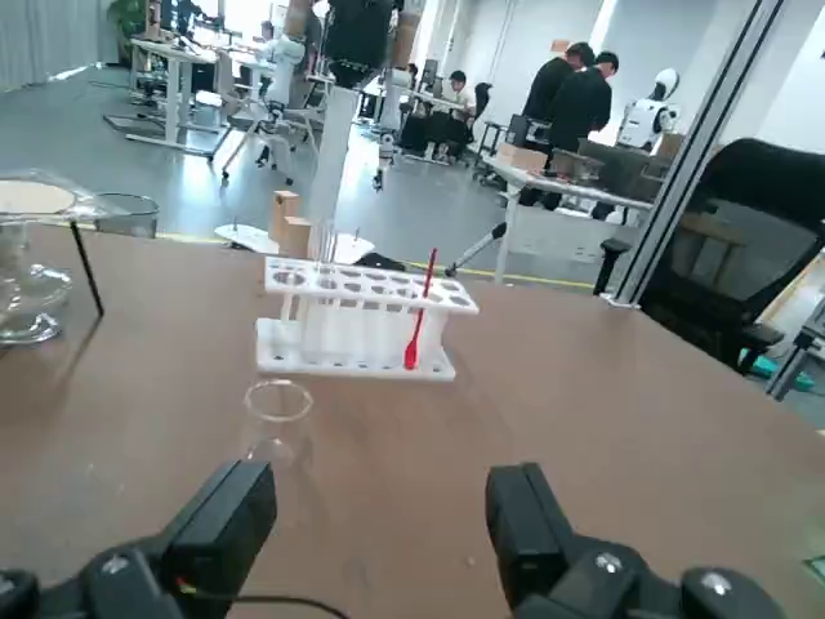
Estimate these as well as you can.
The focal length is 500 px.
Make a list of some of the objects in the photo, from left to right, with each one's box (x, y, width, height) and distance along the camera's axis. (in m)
1. gray office chair: [94, 192, 66, 47], 2.074 m
2. white desk: [126, 39, 91, 117], 3.841 m
3. clear glass beaker: [242, 379, 73, 150], 0.373 m
4. white test tube rack: [257, 257, 223, 123], 0.509 m
5. wooden block: [269, 191, 31, 51], 2.376 m
6. wooden block: [278, 215, 34, 44], 2.118 m
7. white humanoid robot: [373, 68, 38, 123], 2.155 m
8. cardboard box: [496, 143, 52, 29], 2.573 m
9. white humanoid robot: [617, 68, 64, 84], 4.038 m
10. black mesh office chair: [641, 139, 184, 235], 1.691 m
11. cardboard box: [656, 133, 28, 28], 2.878 m

